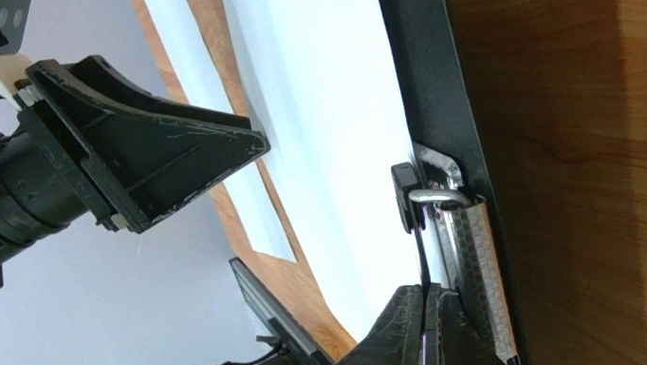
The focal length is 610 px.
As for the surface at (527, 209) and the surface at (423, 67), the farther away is the surface at (527, 209).
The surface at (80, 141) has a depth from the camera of 34 cm.
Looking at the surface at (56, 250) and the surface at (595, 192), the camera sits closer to the surface at (595, 192).
